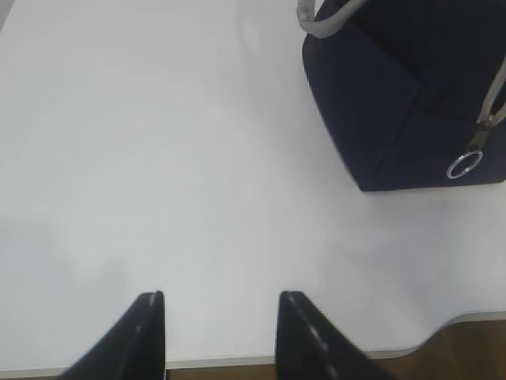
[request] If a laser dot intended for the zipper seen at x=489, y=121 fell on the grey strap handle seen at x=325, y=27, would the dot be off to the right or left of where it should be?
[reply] left
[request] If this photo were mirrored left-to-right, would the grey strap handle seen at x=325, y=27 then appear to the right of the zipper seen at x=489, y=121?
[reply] yes
